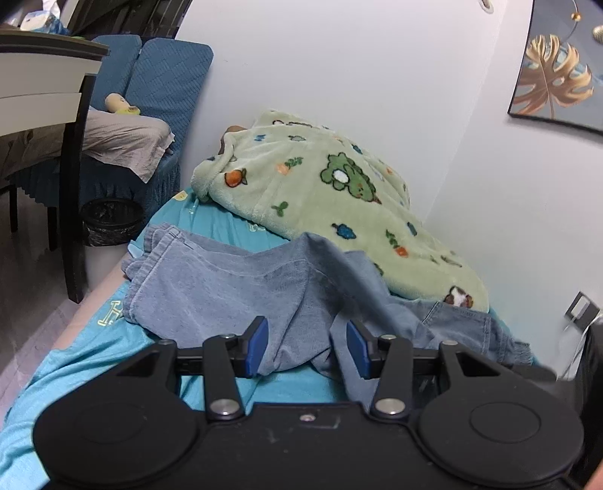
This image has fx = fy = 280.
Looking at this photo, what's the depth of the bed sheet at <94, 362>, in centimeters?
Around 20.5 cm.

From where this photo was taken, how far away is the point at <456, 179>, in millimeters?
Around 1189 mm.

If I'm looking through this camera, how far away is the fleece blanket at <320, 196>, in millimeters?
Around 672 mm.

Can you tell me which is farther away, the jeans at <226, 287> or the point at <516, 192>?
The point at <516, 192>.

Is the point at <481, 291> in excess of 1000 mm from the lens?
No.

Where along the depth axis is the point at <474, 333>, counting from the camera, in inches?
Around 18.5 in.

